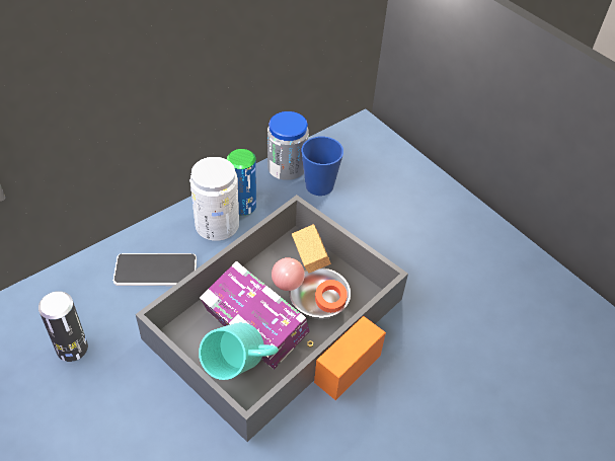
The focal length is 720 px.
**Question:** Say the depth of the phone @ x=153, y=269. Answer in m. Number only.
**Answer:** 1.30

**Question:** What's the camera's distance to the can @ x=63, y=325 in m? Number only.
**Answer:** 1.09

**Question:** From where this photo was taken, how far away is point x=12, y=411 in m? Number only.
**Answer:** 1.11

